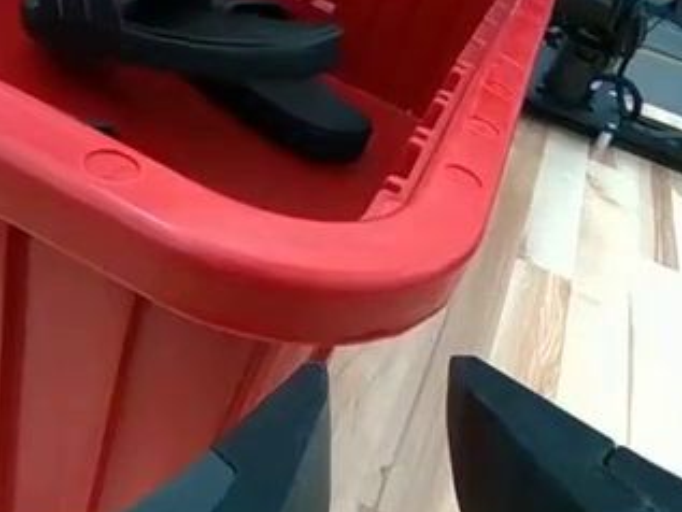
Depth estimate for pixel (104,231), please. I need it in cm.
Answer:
11.8 centimeters
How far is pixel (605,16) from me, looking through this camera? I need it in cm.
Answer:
67.1 centimeters
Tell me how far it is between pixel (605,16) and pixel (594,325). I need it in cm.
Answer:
34.0 centimeters
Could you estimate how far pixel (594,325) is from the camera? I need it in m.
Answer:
0.490 meters
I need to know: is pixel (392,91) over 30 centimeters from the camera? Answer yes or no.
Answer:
yes
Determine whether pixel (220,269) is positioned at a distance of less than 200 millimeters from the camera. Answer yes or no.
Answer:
yes
